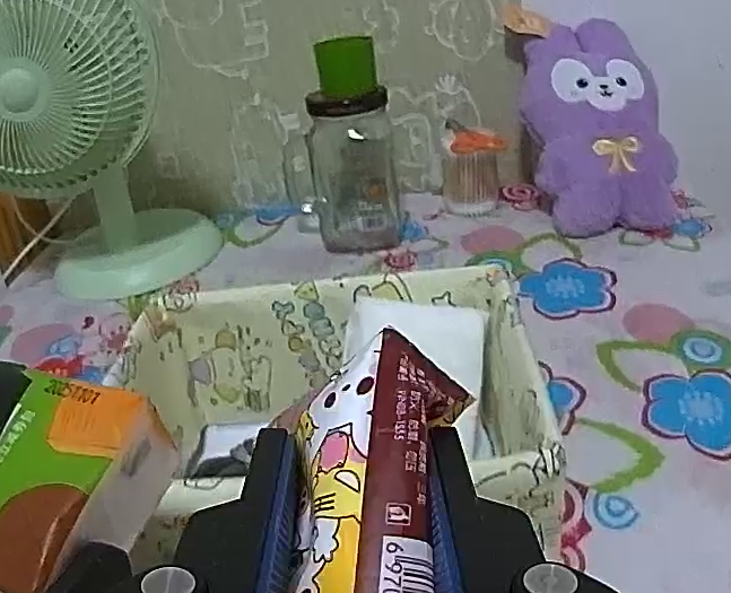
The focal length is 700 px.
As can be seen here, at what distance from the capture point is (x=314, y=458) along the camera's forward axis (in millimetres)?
106

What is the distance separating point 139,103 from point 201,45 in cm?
20.0

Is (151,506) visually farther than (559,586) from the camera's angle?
Yes

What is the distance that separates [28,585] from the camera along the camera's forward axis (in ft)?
0.365

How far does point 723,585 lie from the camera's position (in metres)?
0.273

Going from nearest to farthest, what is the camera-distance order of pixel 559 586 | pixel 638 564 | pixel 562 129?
1. pixel 559 586
2. pixel 638 564
3. pixel 562 129

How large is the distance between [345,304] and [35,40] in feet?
1.038

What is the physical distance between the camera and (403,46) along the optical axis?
26.68 inches

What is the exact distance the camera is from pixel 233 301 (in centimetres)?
37.0

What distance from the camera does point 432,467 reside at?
103 millimetres

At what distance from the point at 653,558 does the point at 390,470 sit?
25.7 cm

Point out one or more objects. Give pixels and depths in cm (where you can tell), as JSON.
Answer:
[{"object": "cartoon-printed packet", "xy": [372, 519], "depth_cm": 9.4}, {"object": "white pack", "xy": [424, 336]}, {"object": "open fabric box", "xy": [519, 394], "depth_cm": 28.8}]

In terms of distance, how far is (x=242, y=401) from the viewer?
0.396 meters

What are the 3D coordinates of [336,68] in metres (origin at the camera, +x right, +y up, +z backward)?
(-0.024, 0.191, -0.562)

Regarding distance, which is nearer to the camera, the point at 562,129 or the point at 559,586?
the point at 559,586

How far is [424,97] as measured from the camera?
0.702m

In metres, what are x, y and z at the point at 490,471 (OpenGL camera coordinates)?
(0.044, -0.061, -0.235)

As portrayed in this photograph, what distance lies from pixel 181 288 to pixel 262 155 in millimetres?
201
